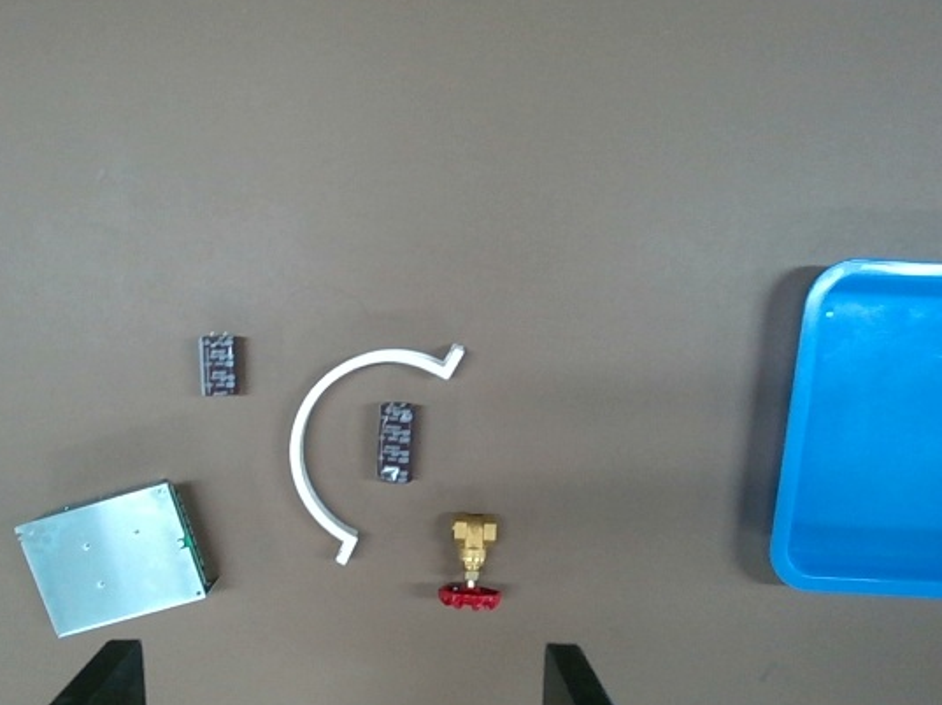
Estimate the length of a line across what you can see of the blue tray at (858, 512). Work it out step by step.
True size ≈ 26.3 cm
Edges: (856, 260), (856, 591)
Size in pixels = 591 - 260 = 331 px
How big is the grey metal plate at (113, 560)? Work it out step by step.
True size ≈ 13.4 cm
Edges: (35, 580), (192, 537)
Size in pixels = sqrt((192 - 35)^2 + (580 - 537)^2) = 163 px
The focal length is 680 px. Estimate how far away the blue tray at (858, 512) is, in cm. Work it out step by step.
Distance from the camera = focal length * true size / size in pixels = 680 * 26.3 / 331 = 54.0 cm
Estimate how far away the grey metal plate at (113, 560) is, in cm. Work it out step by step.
Distance from the camera = focal length * true size / size in pixels = 680 * 13.4 / 163 = 55.9 cm
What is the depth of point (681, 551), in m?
0.57
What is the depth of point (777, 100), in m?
0.52
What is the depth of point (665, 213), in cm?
53.2
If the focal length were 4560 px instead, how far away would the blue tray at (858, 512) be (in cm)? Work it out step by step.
Distance from the camera = focal length * true size / size in pixels = 4560 * 26.3 / 331 = 362.3 cm
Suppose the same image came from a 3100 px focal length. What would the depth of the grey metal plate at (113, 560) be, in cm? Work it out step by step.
Distance from the camera = focal length * true size / size in pixels = 3100 * 13.4 / 163 = 254.8 cm
